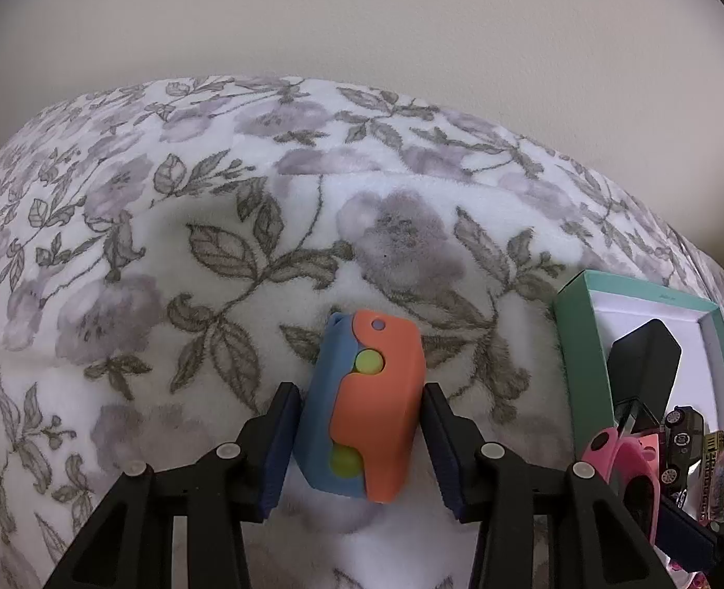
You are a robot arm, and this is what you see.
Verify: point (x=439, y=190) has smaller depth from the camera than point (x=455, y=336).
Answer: no
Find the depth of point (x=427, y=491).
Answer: ~11 cm
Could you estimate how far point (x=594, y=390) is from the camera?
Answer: ~11 cm
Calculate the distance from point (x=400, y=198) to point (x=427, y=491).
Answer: ~15 cm
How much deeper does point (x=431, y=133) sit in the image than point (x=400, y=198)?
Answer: ~5 cm
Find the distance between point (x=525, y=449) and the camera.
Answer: ~12 cm
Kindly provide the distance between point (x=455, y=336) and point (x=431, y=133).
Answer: ~17 cm
